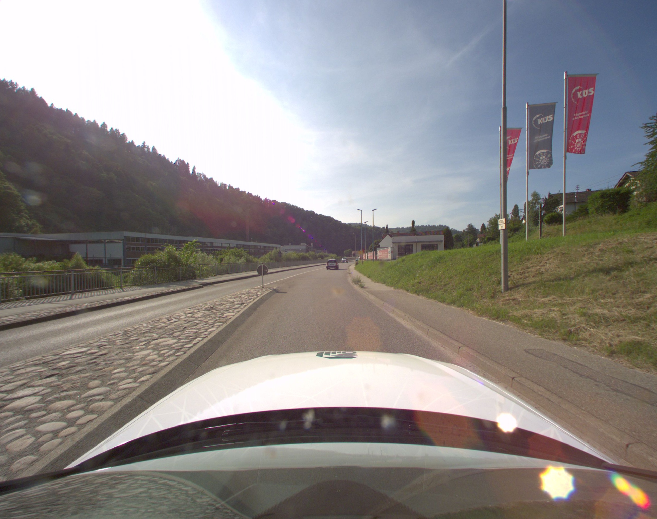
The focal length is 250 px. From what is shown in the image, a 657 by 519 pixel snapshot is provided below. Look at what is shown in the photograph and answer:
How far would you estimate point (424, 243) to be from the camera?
63351 millimetres

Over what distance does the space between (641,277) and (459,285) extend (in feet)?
12.6

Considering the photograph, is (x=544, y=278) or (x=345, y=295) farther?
(x=345, y=295)

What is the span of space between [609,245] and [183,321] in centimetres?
1005

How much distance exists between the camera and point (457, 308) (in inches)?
258

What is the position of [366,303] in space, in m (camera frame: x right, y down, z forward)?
(1.13, 1.56, 8.44)

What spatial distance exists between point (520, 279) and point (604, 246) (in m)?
1.80

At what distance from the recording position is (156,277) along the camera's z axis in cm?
1723

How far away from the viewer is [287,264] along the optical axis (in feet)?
152

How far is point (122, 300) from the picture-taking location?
35.7 feet

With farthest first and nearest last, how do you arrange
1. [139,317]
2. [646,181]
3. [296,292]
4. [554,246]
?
[646,181]
[296,292]
[139,317]
[554,246]

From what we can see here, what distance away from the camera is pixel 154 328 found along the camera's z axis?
17.6 ft

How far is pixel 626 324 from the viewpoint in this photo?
3.55 meters

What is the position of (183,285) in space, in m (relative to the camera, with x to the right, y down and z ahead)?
(-10.31, 1.85, 16.91)

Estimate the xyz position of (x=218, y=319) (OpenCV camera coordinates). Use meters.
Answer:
(-2.83, 1.50, 6.09)

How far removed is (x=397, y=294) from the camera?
9479 mm

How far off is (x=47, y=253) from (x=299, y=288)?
9422cm

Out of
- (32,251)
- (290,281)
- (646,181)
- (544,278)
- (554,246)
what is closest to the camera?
(544,278)

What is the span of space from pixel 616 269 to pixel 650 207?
4762cm

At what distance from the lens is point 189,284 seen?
56.0 ft

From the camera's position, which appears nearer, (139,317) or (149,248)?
(139,317)

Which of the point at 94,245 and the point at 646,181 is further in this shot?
the point at 94,245

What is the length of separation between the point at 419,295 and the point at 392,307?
2173mm
